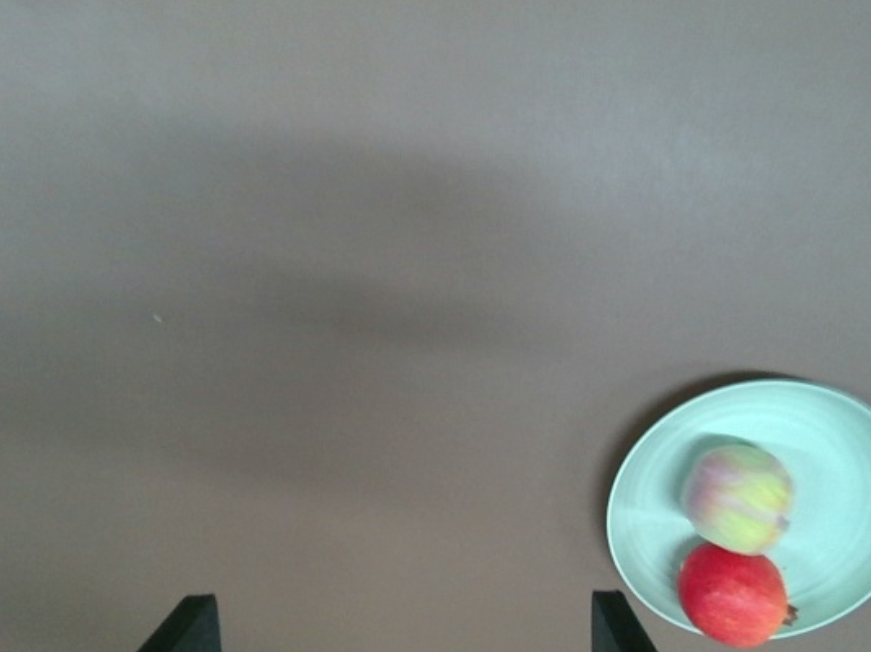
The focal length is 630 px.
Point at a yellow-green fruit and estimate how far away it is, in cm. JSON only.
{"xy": [739, 493], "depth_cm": 42.7}
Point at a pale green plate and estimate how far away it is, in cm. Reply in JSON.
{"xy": [844, 543], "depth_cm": 50.3}
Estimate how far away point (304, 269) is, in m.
0.485
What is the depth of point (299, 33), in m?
0.432
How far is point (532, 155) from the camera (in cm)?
44.0
